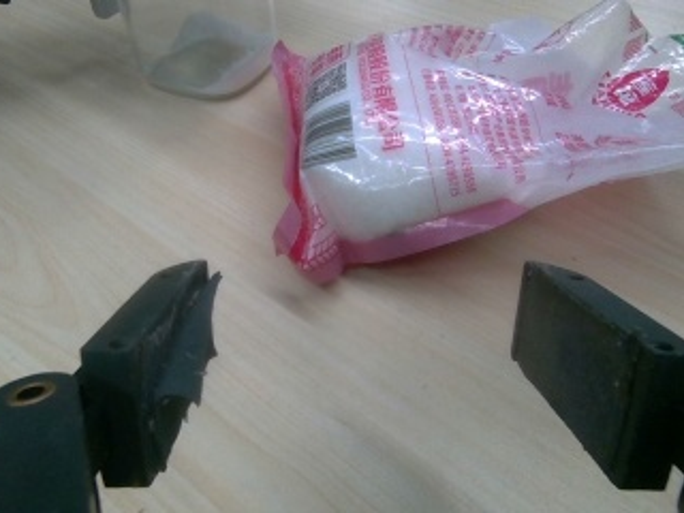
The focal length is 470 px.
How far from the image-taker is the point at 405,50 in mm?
188

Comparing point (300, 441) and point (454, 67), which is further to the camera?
point (454, 67)

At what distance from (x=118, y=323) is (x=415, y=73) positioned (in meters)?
0.147

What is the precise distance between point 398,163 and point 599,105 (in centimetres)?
9.8

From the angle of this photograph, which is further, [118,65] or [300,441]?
[118,65]

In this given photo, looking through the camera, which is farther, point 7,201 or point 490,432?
point 7,201

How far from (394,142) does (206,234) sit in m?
0.092

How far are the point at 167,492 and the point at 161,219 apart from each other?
0.382 ft

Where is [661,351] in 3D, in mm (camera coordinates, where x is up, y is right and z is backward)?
(-13, 44, -66)

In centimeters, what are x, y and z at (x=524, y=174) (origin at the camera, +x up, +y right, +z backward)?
(2.7, 6.0, -15.6)

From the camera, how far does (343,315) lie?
176mm

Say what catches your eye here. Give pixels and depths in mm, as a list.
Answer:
- bag (445, 129): 162 mm

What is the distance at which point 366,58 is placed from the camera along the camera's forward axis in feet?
0.617

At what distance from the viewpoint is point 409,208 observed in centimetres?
16.5

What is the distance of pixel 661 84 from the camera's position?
19.9 cm

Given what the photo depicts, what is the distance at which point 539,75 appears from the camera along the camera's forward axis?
189 millimetres

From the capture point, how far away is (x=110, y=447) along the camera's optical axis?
0.065 meters

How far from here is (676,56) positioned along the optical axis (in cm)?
20.1
